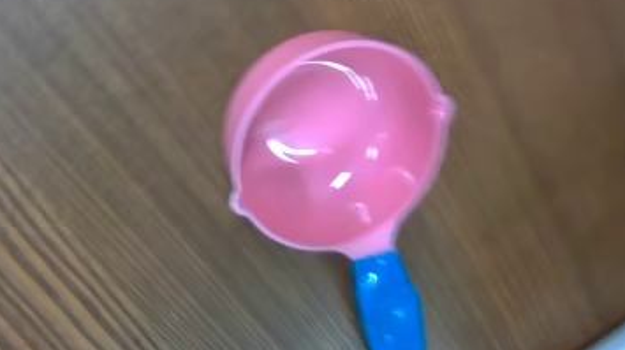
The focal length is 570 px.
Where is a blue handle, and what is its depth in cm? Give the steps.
Pixel: (389, 320)
Endpoints: (360, 328), (424, 312)
Span in the image = sqrt((424 - 360)^2 + (328 - 312)^2) = 66 px
Real span ≈ 2.7 cm
Depth = focal length * real span / span in the image = 570 * 2.7 / 66 = 23.3 cm
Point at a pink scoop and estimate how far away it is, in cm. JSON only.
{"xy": [333, 145], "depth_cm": 21.5}
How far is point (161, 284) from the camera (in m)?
0.228
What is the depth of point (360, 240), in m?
0.206
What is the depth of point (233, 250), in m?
0.230
